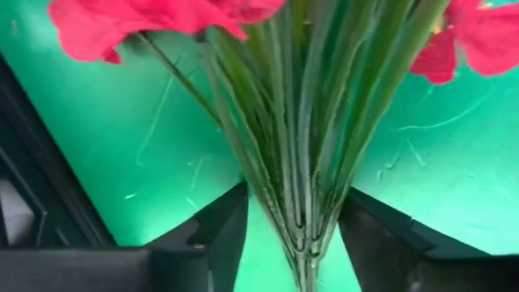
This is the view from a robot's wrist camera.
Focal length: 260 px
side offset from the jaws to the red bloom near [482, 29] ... 4.9 cm to the right.
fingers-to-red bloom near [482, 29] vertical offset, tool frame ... 6.1 cm up.
